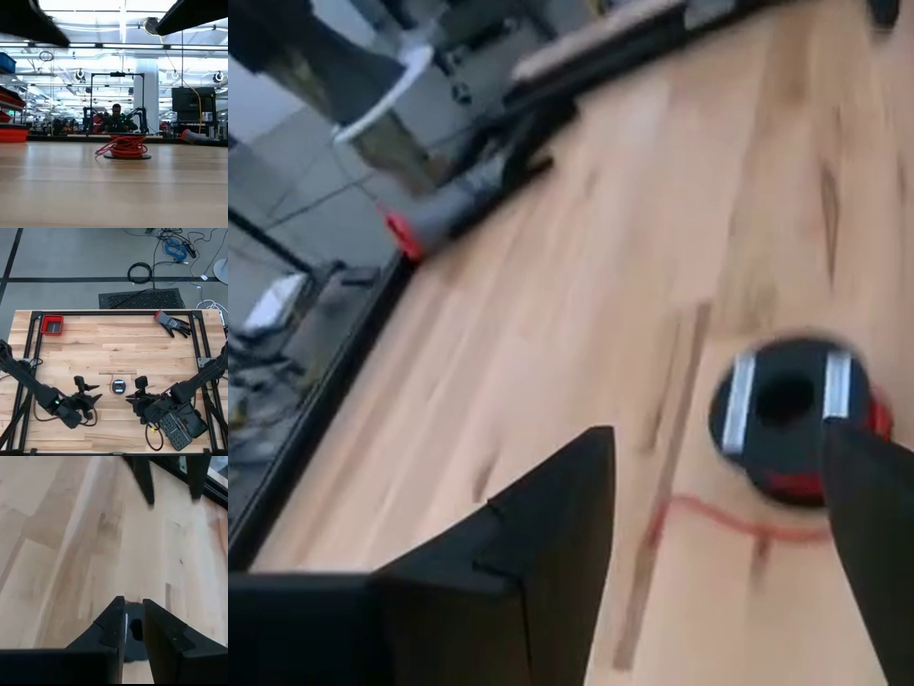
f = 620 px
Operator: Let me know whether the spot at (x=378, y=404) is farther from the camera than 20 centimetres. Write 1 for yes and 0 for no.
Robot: 1
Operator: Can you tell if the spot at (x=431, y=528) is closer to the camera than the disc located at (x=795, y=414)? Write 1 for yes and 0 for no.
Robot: 0
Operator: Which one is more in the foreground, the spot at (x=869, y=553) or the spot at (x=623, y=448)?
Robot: the spot at (x=869, y=553)
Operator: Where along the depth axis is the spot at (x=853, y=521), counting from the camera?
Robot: 8.4 centimetres
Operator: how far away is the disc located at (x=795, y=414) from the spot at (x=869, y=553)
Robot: 16.2 centimetres
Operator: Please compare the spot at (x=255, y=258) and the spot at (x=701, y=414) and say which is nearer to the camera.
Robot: the spot at (x=701, y=414)
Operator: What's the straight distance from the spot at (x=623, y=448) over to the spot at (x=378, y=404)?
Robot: 27.0 centimetres
